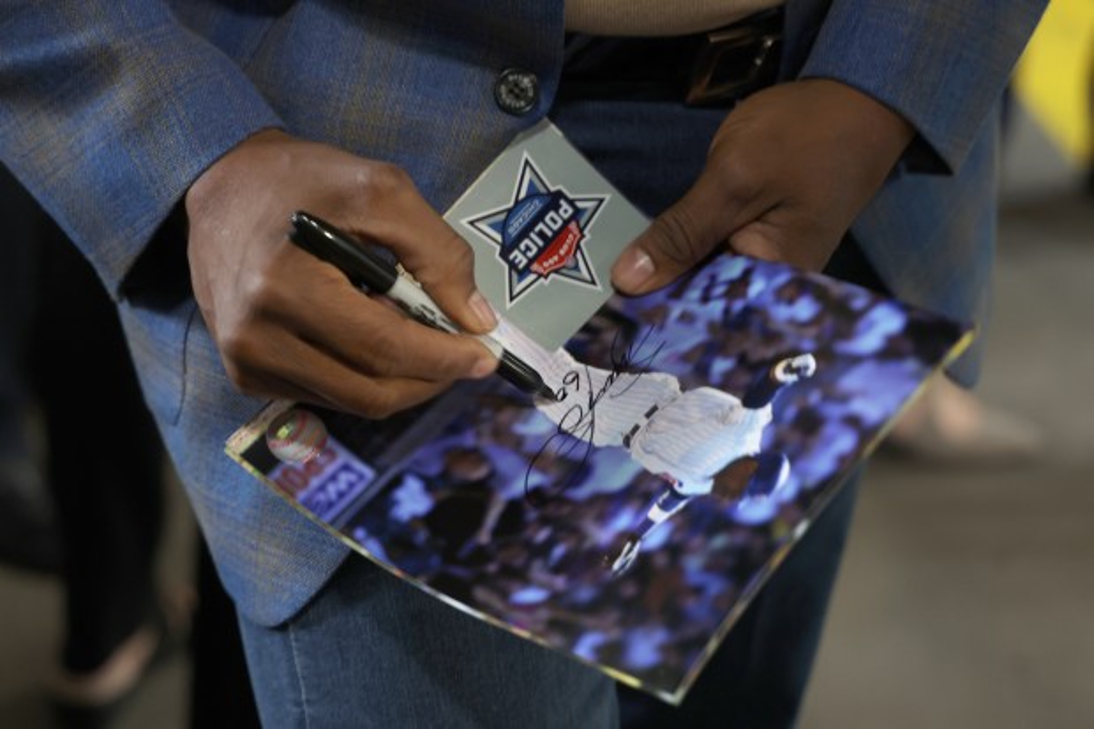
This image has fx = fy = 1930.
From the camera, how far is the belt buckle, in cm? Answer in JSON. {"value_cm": 98.1}
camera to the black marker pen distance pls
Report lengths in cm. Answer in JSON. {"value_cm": 85.7}
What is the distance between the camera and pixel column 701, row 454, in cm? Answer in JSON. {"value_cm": 85.1}
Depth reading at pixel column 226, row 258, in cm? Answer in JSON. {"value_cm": 85.8}
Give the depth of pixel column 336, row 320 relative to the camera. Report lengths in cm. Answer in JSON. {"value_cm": 83.5}
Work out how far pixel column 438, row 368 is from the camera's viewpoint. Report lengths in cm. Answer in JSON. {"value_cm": 85.4}
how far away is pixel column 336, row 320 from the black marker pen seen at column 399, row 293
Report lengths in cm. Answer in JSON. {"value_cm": 3.6}
